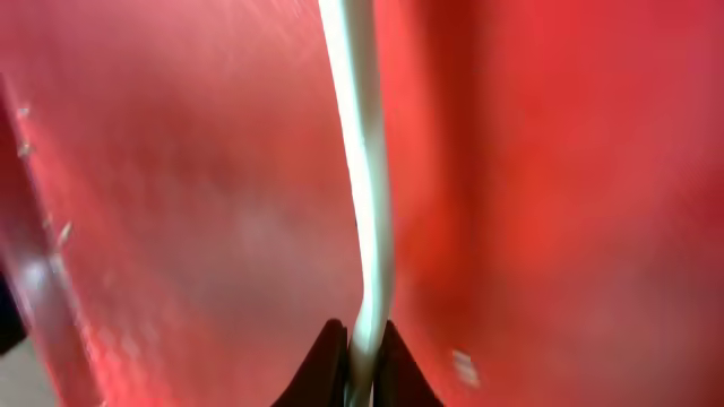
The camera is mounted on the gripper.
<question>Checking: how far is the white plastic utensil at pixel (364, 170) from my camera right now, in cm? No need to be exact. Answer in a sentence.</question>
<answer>In this image, the depth of the white plastic utensil at pixel (364, 170) is roughly 9 cm.</answer>
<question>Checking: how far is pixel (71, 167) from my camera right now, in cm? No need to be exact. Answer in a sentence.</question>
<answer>In this image, the depth of pixel (71, 167) is roughly 15 cm.</answer>
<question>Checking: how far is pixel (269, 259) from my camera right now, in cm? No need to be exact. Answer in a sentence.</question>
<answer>In this image, the depth of pixel (269, 259) is roughly 13 cm.</answer>
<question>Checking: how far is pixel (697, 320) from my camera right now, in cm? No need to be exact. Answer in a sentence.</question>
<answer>In this image, the depth of pixel (697, 320) is roughly 9 cm.</answer>
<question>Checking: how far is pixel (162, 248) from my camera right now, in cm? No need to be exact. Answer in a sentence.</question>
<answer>In this image, the depth of pixel (162, 248) is roughly 15 cm.</answer>
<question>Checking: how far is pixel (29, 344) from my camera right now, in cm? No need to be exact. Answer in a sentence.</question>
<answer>In this image, the depth of pixel (29, 344) is roughly 22 cm.</answer>
